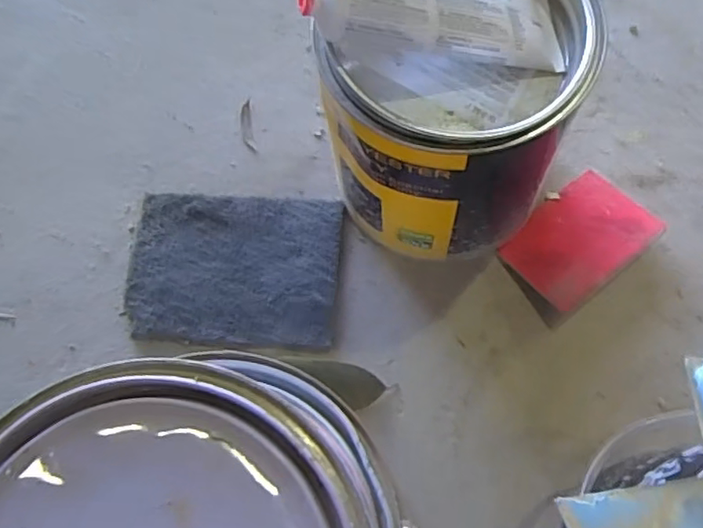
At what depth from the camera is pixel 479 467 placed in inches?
15.79

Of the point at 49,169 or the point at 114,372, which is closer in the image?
the point at 114,372

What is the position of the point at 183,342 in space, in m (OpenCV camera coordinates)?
(-0.117, 0.055, 0.439)

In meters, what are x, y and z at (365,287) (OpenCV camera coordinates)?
(0.010, 0.016, 0.444)

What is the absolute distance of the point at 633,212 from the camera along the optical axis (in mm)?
443

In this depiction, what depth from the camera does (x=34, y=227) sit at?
0.477m

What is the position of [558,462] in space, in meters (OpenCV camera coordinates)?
(0.133, 0.127, 0.399)

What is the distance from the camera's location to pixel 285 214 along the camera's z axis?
0.462 metres

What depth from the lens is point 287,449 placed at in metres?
0.184

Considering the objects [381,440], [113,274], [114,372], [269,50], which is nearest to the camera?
[114,372]

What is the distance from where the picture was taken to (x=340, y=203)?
1.520ft

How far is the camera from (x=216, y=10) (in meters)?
0.540

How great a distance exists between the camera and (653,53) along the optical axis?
0.492m

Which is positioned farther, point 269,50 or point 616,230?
point 269,50

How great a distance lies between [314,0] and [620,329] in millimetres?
291

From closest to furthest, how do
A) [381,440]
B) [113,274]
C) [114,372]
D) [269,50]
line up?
[114,372] < [381,440] < [113,274] < [269,50]

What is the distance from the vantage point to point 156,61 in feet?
1.709

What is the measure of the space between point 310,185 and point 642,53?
284 millimetres

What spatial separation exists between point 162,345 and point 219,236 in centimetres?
8.7

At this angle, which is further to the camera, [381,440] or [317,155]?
[317,155]

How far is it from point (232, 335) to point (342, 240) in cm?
10.3

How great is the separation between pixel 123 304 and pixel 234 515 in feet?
1.000

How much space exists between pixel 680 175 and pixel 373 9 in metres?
0.287
